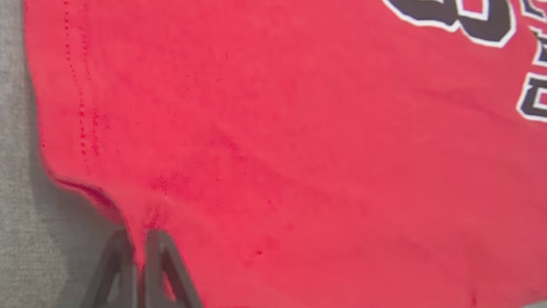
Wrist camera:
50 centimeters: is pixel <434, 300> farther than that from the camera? no
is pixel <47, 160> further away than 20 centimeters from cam no
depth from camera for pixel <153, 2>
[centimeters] around 15.2 centimeters
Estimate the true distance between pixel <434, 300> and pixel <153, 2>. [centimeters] around 15.5 centimeters
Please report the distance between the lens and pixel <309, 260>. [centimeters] around 16.2 centimeters
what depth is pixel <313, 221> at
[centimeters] around 16.4 centimeters
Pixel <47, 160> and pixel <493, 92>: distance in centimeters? around 19.8 centimeters
